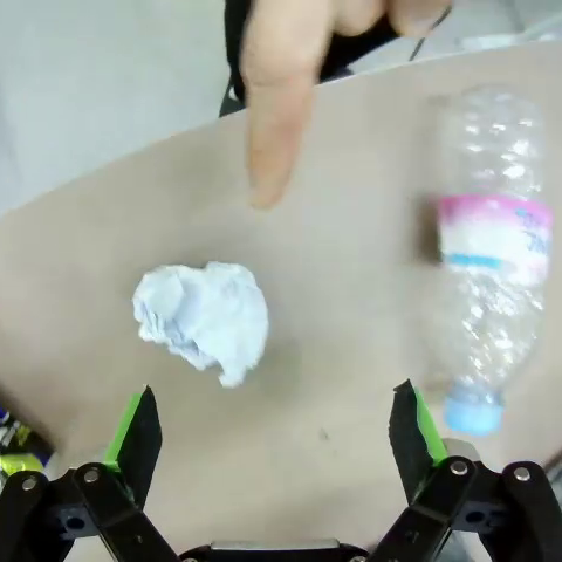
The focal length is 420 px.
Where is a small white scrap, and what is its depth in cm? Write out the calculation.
Location: (207, 313)
Edges: (145, 275), (263, 344)
Size in pixels = √((263 − 145)² + (344 − 275)²) = 137 px
Actual size ≈ 5.9 cm
Depth = focal length × actual size / size in pixels = 420 × 5.9 / 137 = 18.1 cm
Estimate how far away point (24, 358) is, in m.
0.200
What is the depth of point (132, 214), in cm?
19.6
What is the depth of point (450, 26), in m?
1.080
